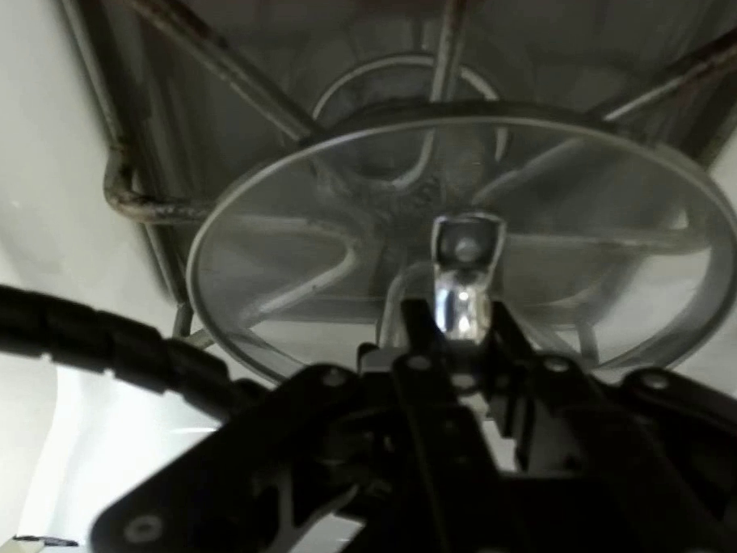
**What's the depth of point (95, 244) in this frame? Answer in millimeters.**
Roughly 252mm.

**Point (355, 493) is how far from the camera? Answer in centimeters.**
The camera is 13cm from point (355, 493).

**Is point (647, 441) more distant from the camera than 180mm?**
No

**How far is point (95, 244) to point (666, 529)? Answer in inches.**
Close to 9in.

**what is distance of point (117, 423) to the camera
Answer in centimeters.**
Close to 32cm.

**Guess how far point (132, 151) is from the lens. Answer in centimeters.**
Estimated at 22cm.

